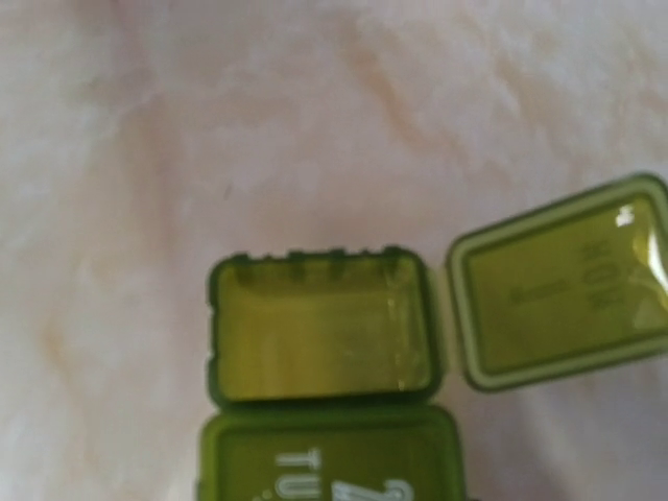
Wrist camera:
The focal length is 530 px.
deeper object, point (356,225) vs point (310,65): Point (310,65).
point (204,195) depth (from camera): 16.0cm.
point (179,72) depth: 18.1cm.
range to point (64,28): 18.8cm.
spatial distance point (64,28) to point (204,195): 10.1cm.
point (651,132) distance from viewpoint: 18.8cm.
viewer distance to point (589,414): 13.9cm.
